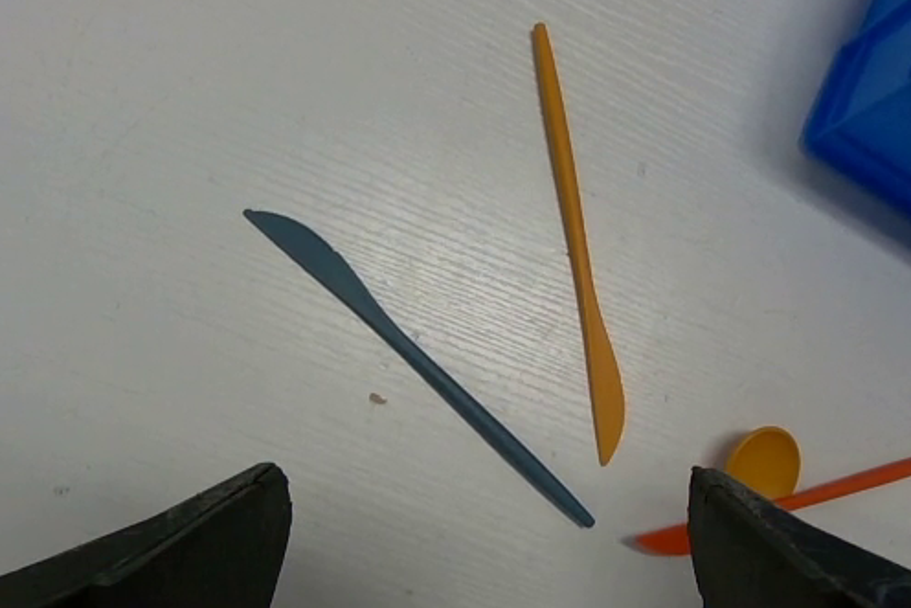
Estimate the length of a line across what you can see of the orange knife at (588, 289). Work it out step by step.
True span ≈ 18.4 cm
Endpoints: (546, 27), (615, 451)
Apparent span = sqrt((615 - 546)^2 + (451 - 27)^2) = 430 px
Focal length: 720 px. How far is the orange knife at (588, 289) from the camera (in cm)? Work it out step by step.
Distance from the camera = focal length * true span / apparent span = 720 * 18.4 / 430 = 30.8 cm
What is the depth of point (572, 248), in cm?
30.9
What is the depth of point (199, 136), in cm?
27.8
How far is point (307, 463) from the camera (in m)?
0.285
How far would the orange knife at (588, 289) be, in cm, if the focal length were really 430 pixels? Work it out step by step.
Distance from the camera = focal length * true span / apparent span = 430 * 18.4 / 430 = 18.4 cm
